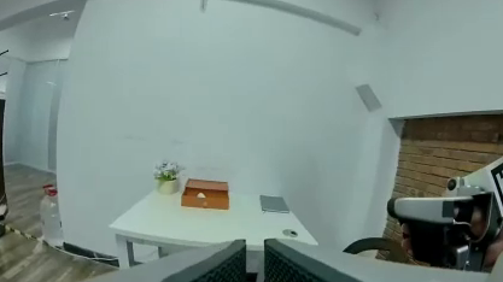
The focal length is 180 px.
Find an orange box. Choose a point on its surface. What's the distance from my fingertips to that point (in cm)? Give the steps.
Where the fingertips would meet: pixel (263, 235), depth ≈ 11.0 cm
Orange box: pixel (199, 194), depth ≈ 95.5 cm
Ahead = object depth − fingertip depth = 95.5 − 11.0 = 84.5 cm
Right of the fingertips ≈ -28.5 cm
Down from the fingertips ≈ 17.9 cm
Distance = √(ahead² + right² + down²) = √(84.5² + (-28.5)² + 17.9²) = 91.0 cm
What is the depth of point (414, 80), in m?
0.92
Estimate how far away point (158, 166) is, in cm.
96.5
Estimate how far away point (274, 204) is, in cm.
105.4
